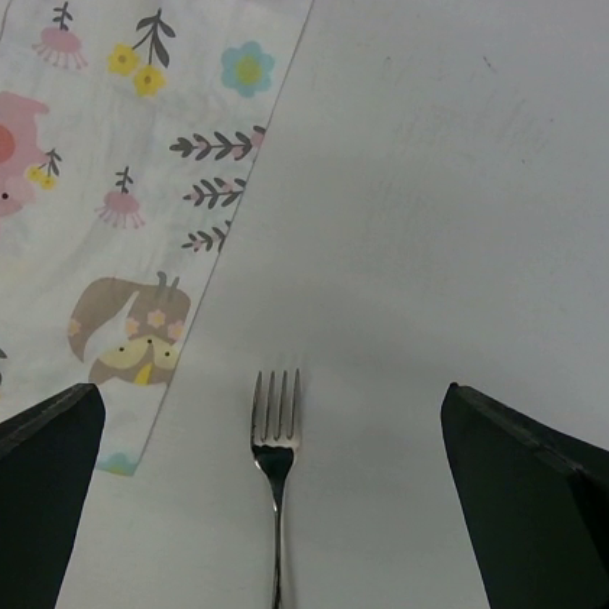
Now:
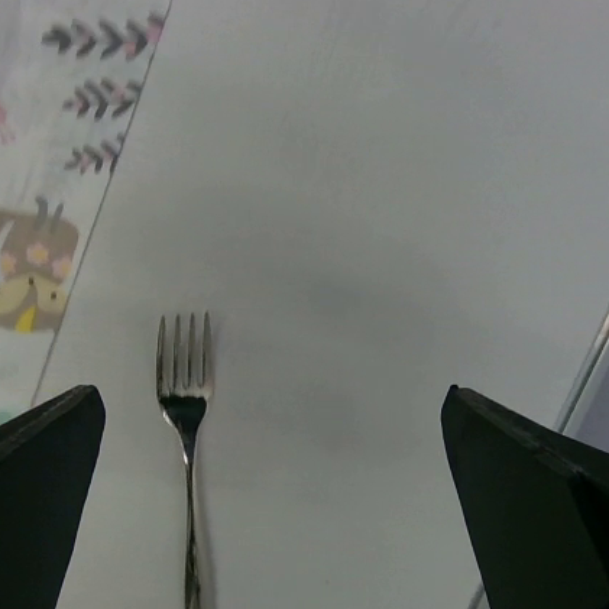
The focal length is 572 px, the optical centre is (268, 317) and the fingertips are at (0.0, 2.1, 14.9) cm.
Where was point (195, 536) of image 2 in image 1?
[281, 587]
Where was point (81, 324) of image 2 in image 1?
[189, 379]
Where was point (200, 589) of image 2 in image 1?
out of view
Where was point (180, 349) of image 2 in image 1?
[272, 402]
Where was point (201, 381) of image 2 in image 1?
[290, 433]
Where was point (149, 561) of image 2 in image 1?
out of view
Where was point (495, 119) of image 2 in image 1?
[553, 202]
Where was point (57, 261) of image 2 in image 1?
[171, 324]
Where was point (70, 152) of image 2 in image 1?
[186, 235]
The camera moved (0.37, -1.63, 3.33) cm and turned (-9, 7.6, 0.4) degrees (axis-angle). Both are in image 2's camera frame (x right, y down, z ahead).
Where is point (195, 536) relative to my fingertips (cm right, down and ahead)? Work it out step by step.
Same point in image 1: (281, 587)
Lens distortion: small
Corrected for the turn = (281, 587) rotated by (9, -7.6, -0.4) degrees = (208, 485)
Parallax in y = 485 - 536 = -51 px
Pixels from centre = 485 - 317 = 168 px
Depth = (focal length * move down - pixels from centre * move ahead) / parallax = (572 * (-1.63) - 168 * 3.33) / (-51) = (-932.36 - 559.44) / (-51) = -1491.8 / (-51) = 29.3 cm
Right of the camera = (x - centre x) * depth / focal length = (195 - 268) * 29.3 / 572 = -3.7 cm
Down from the camera = (y - centre y) * depth / focal length = (536 - 317) * 29.3 / 572 = 11.2 cm
From the fingertips = (right, down, depth) - fingertips = (-3.7, 11.2, 29.3) - (0.0, 2.1, 14.9) = (-3.7, 9.1, 14.4) cm
If I closed now, would that point be between the fingertips? no
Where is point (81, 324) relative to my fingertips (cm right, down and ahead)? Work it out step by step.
Same point in image 1: (189, 379)
Lens distortion: small
Corrected for the turn = (189, 379) rotated by (9, -7.6, -0.4) degrees = (110, 290)
Parallax in y = 290 - 324 = -34 px
Pixels from centre = 290 - 317 = -27 px
Depth = (focal length * move down - pixels from centre * move ahead) / parallax = (572 * (-1.63) - (-27) * 3.33) / (-34) = (-932.36 - (-89.91)) / (-34) = -842.45 / (-34) = 24.8 cm
Right of the camera = (x - centre x) * depth / focal length = (81 - 268) * 24.8 / 572 = -8.1 cm
Down from the camera = (y - centre y) * depth / focal length = (324 - 317) * 24.8 / 572 = 0.3 cm
From the fingertips = (right, down, depth) - fingertips = (-8.1, 0.3, 24.8) - (0.0, 2.1, 14.9) = (-8.1, -1.8, 9.9) cm
If I closed now, would that point be between the fingertips? no
